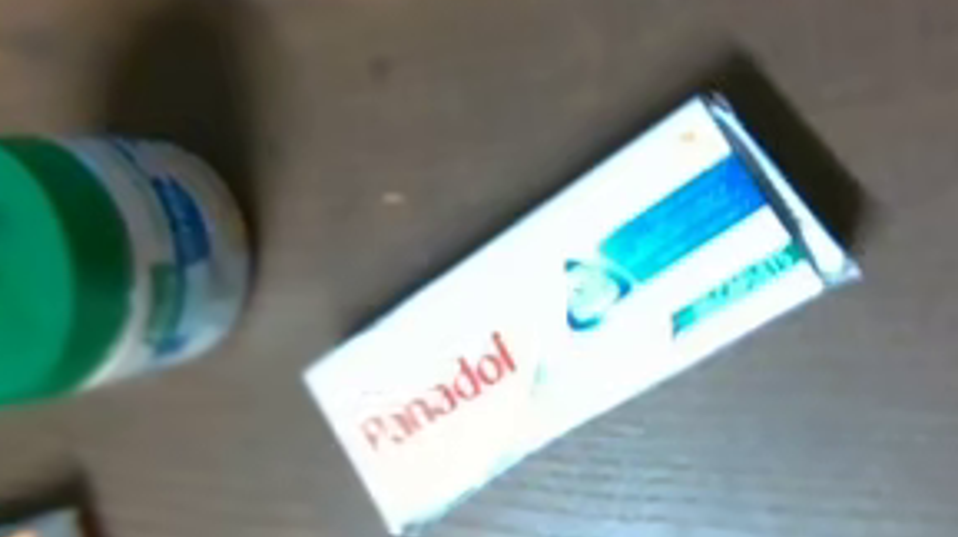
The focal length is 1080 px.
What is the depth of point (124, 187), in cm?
26.7
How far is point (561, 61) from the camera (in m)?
0.268
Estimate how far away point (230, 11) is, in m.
0.305
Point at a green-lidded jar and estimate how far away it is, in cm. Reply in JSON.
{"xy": [58, 243], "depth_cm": 24.5}
